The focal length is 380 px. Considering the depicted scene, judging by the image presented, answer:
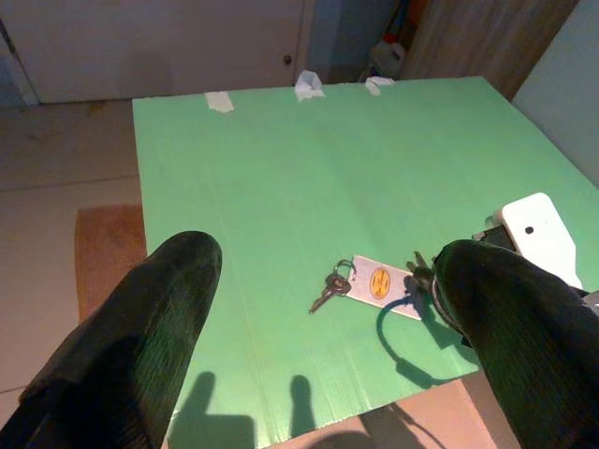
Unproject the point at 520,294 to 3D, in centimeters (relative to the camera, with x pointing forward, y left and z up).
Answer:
(7.3, -4.2, -1.3)

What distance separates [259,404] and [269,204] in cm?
21.6

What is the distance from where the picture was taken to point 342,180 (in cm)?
48.3

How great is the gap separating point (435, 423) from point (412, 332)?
1.865 feet

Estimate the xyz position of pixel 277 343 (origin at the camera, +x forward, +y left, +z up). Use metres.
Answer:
(0.350, 0.023, -0.105)

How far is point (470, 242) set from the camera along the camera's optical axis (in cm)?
9.6

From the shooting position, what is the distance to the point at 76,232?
0.949 meters

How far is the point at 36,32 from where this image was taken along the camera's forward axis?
993 millimetres

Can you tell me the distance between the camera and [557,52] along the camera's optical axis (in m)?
0.576

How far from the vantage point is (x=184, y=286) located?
0.076m

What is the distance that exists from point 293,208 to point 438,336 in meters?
0.207

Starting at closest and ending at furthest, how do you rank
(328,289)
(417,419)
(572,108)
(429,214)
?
1. (328,289)
2. (429,214)
3. (572,108)
4. (417,419)

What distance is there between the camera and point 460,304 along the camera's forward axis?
92 mm

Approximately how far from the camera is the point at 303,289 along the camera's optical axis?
38.4 centimetres

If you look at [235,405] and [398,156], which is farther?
[398,156]

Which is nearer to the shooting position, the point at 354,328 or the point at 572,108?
the point at 354,328

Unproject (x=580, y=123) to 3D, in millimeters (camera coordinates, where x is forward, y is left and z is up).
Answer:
(560, -413, 157)

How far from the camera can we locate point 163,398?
7.2cm

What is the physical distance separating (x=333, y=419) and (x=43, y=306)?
2.617ft

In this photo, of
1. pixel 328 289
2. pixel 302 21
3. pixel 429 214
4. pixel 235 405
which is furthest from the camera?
pixel 302 21

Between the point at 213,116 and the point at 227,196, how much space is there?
14.9 centimetres

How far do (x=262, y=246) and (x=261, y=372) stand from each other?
131mm

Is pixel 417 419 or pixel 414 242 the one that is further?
pixel 417 419
